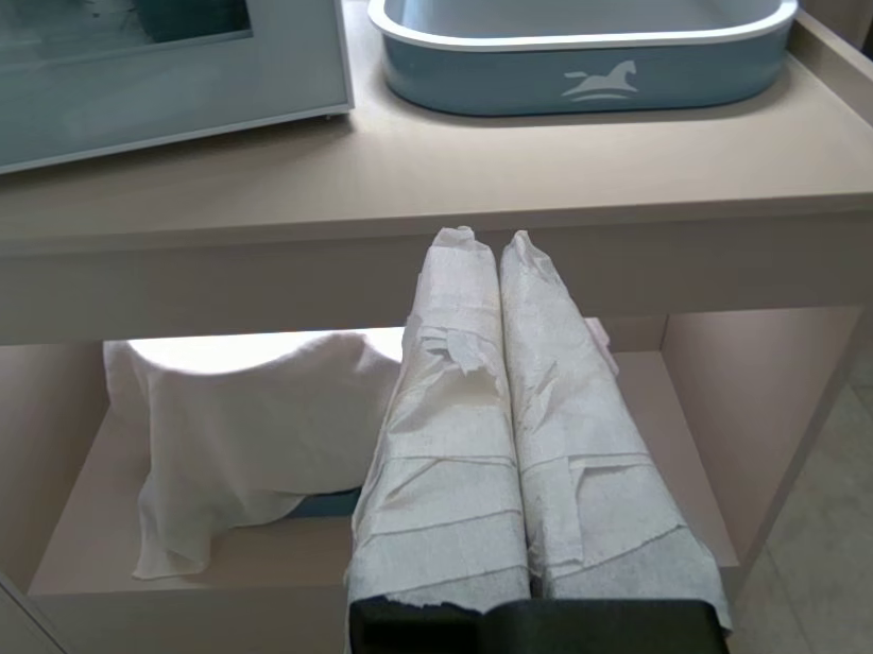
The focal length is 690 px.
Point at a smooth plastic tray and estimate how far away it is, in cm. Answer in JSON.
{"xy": [585, 48], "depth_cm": 49.8}
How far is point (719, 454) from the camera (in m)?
0.818
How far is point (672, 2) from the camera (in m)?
0.703
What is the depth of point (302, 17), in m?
0.474
